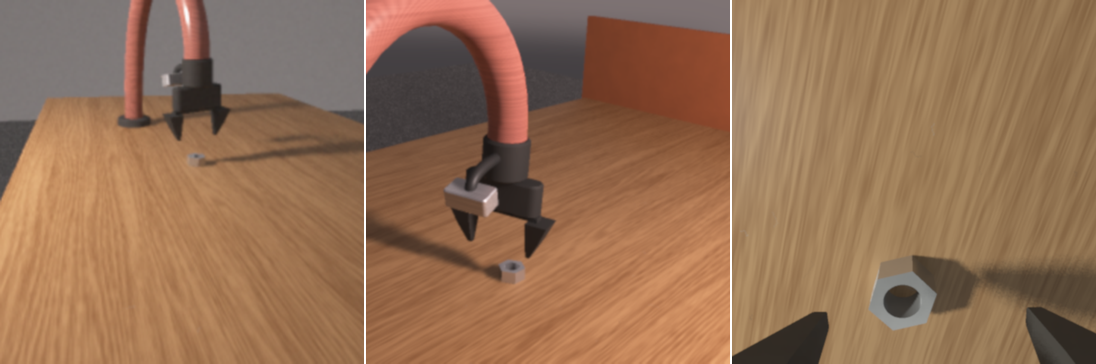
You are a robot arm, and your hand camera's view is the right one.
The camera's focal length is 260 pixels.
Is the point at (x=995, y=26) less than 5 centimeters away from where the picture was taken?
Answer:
nope
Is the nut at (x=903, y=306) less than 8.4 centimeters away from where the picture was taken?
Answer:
nope
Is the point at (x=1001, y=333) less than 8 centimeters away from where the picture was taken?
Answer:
nope
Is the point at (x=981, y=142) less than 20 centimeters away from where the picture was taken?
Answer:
yep
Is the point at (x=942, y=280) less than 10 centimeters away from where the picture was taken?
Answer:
nope
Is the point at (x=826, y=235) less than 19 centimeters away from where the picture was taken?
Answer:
yep
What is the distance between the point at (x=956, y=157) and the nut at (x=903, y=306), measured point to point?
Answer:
approx 9 centimeters
